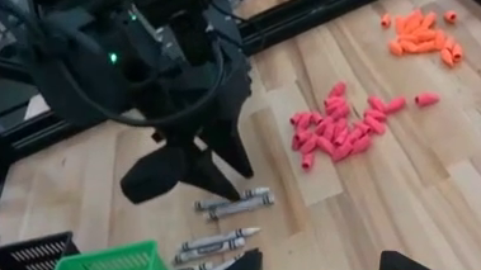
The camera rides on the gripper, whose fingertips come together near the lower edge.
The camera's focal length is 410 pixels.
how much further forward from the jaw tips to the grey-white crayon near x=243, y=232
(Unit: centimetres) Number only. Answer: 28.0
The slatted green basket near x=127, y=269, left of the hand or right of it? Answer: left
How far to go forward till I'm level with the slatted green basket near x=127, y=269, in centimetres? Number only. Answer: 25.6
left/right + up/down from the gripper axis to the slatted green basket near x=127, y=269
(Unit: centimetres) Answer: 16.6 left, 15.4 down
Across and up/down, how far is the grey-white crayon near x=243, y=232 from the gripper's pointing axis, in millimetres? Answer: 54 left, 125 down
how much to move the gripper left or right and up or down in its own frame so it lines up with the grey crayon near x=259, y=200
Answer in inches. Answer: 1.5 left, 4.1 down
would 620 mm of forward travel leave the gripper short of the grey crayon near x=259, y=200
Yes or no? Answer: no
